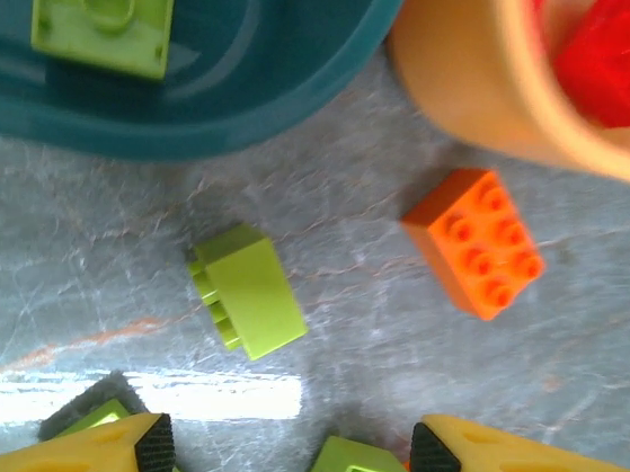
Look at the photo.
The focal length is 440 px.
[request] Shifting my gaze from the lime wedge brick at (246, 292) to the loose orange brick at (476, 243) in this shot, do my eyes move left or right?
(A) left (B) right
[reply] B
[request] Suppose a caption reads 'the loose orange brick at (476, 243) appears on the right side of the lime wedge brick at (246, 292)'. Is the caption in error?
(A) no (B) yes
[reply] A
